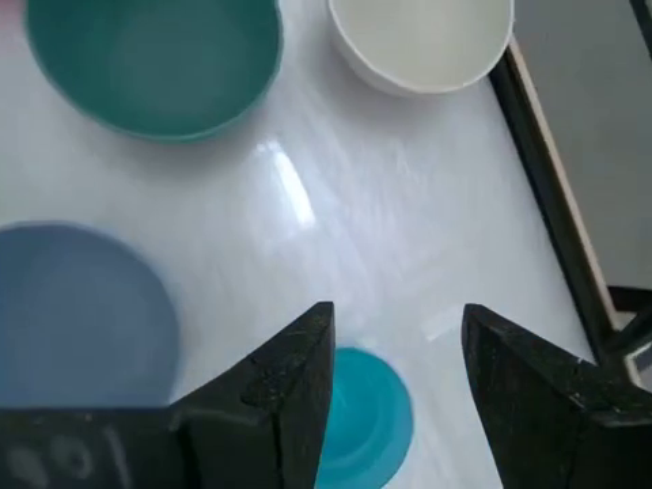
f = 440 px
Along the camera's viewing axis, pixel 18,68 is 34 cm out.
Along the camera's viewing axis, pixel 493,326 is 9 cm out.
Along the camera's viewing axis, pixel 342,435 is 36 cm out.
